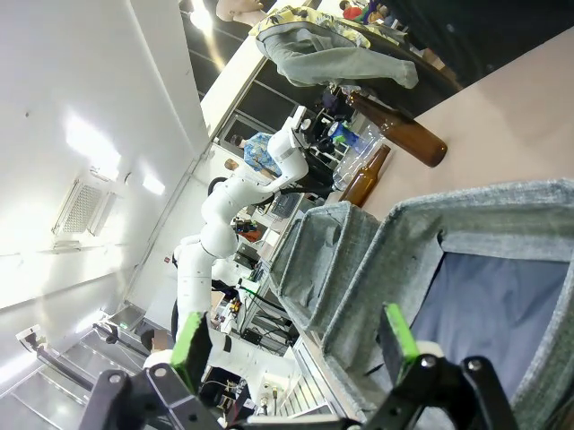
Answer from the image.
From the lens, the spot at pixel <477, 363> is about 8.5 cm away.
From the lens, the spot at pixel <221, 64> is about 505.2 cm away.
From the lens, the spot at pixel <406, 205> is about 37.2 cm away.
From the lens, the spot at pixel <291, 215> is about 249.0 cm away.
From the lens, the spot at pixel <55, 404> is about 235.5 cm away.
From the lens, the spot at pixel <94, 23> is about 165.0 cm away.
